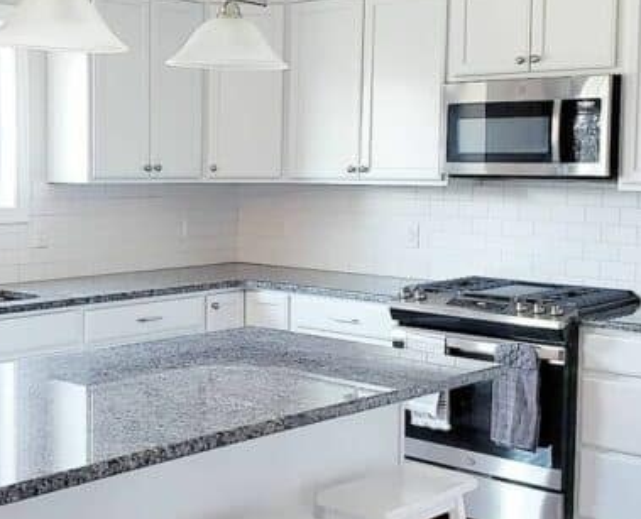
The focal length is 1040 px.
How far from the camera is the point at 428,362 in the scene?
3.00 meters

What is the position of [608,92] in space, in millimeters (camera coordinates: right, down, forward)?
(1124, -664, 4269)

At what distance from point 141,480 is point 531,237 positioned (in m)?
2.90

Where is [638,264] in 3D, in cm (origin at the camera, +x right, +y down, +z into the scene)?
(132, 2, 460)

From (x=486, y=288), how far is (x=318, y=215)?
1.20 meters

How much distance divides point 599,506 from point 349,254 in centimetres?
191

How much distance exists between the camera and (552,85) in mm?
4409

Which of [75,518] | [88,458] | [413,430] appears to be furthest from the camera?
[413,430]

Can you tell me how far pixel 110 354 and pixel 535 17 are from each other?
2.49m

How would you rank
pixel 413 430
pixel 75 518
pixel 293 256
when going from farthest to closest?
pixel 293 256, pixel 413 430, pixel 75 518

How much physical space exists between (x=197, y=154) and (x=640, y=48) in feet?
6.94

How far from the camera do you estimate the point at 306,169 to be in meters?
5.23

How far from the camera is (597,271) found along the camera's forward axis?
4707 millimetres

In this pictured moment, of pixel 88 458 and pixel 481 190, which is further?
pixel 481 190

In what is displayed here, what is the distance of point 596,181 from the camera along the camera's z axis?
453cm

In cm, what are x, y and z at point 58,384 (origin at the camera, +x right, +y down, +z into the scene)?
(-64, 31, 251)

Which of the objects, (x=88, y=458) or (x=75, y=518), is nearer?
(x=88, y=458)

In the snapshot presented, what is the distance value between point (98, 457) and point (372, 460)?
132 cm

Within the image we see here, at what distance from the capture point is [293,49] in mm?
5237

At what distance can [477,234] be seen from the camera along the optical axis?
505cm

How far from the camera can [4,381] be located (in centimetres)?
252

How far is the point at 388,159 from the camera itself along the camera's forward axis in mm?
4954
